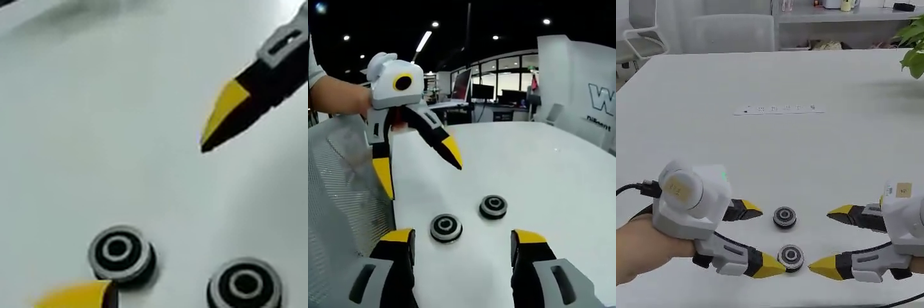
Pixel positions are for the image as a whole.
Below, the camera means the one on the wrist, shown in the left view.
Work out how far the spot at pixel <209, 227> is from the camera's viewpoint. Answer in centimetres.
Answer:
Approximately 23.1 cm.
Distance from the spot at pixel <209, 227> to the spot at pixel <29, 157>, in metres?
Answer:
Looks like 0.202 m.
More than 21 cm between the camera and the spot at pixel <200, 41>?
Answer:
Yes.
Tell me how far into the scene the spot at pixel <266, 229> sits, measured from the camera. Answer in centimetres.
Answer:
The depth is 22.1 cm.
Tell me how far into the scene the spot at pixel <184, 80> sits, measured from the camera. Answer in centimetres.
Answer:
About 40.7 cm.
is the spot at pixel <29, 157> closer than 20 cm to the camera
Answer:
No.
